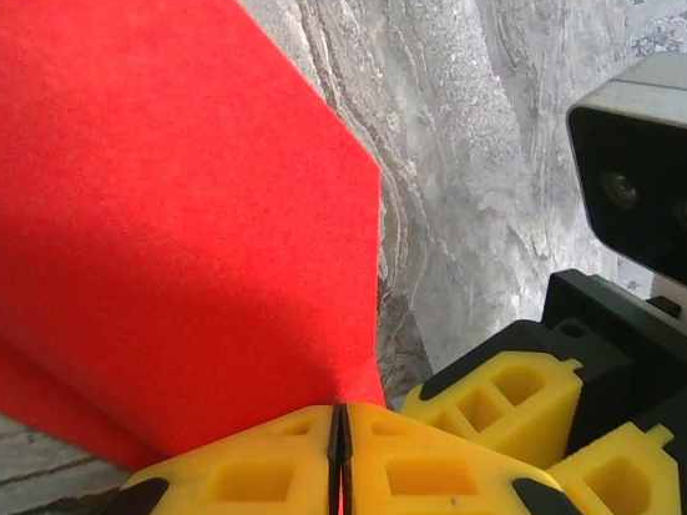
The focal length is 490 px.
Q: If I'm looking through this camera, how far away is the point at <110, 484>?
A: Somewhere near 6.9 cm.
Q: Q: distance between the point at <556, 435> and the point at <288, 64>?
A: Best guess: 10.5 cm.
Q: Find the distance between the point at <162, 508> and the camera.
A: The depth is 5.8 cm.
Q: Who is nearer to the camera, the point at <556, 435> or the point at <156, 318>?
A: I'd say the point at <156, 318>.
